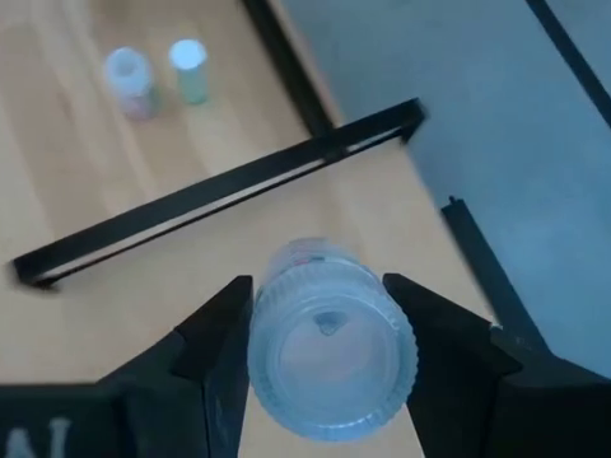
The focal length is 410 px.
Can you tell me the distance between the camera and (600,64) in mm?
1533

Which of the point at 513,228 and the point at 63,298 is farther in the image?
the point at 513,228

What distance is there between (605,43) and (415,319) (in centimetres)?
194.2

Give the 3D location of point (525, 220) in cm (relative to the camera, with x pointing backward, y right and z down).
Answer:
(-135.6, 69.7, -2.7)

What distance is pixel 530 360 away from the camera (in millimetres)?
68

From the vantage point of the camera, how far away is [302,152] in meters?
0.193

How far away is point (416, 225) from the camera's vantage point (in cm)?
22.9

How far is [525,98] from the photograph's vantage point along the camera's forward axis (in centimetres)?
145.6

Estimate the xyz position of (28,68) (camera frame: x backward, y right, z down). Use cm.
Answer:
(-36.3, -25.8, -15.0)

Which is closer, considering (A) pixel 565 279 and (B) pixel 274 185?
(B) pixel 274 185

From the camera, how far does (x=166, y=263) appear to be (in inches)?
8.09

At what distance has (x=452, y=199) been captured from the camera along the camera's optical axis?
785mm

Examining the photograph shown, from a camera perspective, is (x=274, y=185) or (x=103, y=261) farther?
(x=274, y=185)

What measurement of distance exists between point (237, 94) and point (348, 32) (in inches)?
46.29

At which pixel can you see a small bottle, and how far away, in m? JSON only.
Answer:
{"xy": [330, 344], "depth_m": 0.078}

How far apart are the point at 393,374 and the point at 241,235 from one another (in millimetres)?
146

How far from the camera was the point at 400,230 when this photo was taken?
0.743 ft

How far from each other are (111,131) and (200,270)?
227mm
